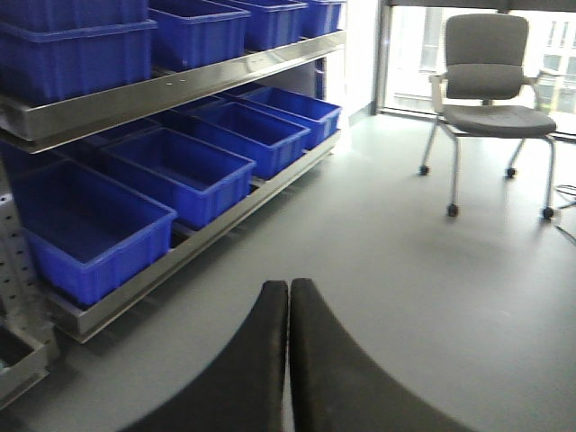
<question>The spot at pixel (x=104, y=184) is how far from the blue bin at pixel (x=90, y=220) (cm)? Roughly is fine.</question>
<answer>about 18 centimeters</answer>
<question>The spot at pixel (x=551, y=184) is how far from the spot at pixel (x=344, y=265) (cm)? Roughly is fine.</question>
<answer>about 116 centimeters</answer>
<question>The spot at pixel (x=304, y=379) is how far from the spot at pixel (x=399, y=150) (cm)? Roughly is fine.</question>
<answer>about 298 centimeters</answer>
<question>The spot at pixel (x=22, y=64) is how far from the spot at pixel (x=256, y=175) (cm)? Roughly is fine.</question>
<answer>about 114 centimeters</answer>
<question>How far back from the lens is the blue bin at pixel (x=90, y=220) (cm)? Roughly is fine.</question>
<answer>about 159 centimeters</answer>
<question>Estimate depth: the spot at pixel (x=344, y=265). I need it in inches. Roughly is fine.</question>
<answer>about 71 inches</answer>
